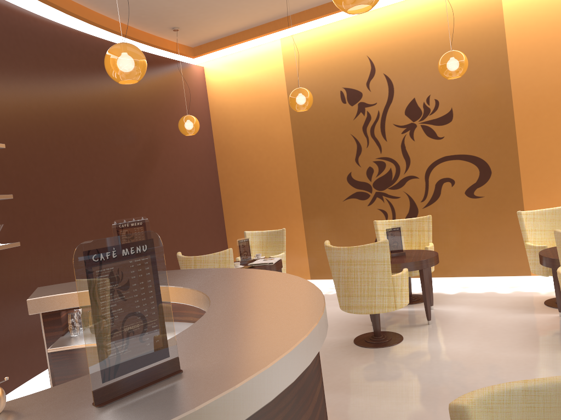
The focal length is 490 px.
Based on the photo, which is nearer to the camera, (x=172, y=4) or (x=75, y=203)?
(x=75, y=203)

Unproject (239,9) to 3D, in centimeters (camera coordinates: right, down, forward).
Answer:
(-54, -265, 640)

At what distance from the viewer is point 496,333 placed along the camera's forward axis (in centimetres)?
450

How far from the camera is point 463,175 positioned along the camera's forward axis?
636 centimetres

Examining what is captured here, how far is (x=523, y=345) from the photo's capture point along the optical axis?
4.13 m

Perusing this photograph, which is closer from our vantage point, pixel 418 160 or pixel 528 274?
pixel 528 274

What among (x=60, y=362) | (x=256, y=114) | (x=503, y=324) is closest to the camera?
(x=60, y=362)

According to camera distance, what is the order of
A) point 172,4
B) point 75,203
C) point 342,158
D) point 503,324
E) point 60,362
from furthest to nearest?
point 342,158
point 172,4
point 75,203
point 503,324
point 60,362

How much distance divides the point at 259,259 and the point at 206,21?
11.0 feet

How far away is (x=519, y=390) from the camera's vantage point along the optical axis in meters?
1.27

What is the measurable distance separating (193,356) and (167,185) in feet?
19.4

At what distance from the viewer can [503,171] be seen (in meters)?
6.12

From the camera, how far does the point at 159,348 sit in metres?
1.36

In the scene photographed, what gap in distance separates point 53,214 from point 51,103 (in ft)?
4.06

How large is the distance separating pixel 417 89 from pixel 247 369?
19.4 ft

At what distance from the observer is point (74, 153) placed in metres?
5.60

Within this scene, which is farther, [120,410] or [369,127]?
[369,127]

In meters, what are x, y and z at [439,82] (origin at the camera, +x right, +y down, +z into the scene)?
(2.09, -1.68, 6.39)

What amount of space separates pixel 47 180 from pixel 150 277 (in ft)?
14.3

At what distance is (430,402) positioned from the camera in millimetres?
3331

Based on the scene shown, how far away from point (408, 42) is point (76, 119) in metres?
4.37

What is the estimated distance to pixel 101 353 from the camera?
4.07 ft

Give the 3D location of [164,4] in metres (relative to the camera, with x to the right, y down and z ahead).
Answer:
(-1.42, -2.52, 5.95)
